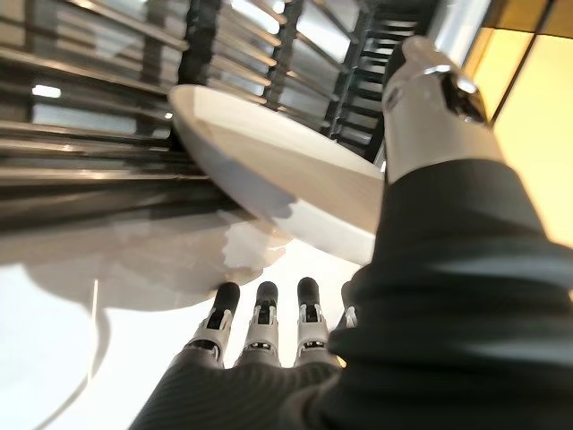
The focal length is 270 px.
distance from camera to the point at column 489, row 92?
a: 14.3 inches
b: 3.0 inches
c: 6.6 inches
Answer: a: 14.3 inches
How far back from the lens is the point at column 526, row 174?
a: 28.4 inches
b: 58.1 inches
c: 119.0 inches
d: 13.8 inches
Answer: d: 13.8 inches
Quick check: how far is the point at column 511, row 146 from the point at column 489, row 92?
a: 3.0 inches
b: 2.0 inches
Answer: a: 3.0 inches
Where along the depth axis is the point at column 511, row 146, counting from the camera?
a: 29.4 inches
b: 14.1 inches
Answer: b: 14.1 inches
